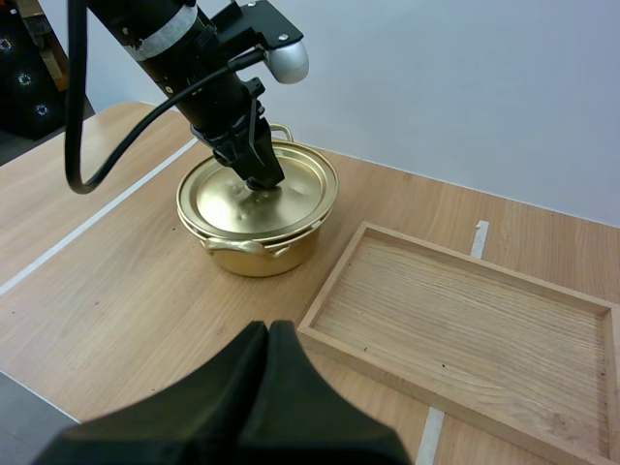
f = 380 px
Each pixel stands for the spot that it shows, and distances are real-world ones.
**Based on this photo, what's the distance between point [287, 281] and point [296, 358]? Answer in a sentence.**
Going straight from point [287, 281] to point [296, 358] covers 0.316 m.

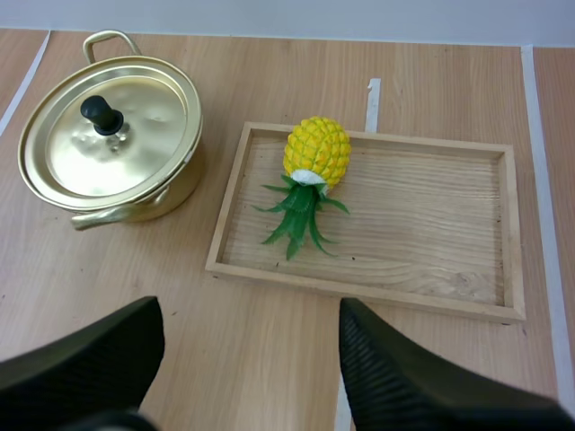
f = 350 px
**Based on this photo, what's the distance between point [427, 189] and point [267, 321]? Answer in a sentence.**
Going straight from point [427, 189] to point [267, 321] covers 0.193 m.

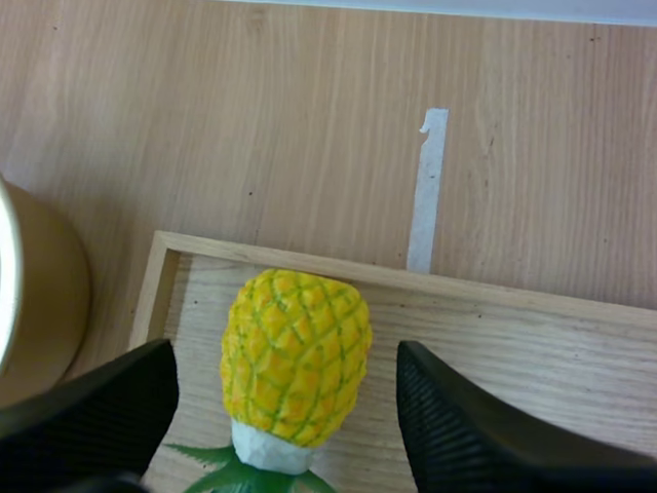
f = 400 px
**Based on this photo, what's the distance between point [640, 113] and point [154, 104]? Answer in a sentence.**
Going straight from point [640, 113] to point [154, 104] covers 0.266 m.

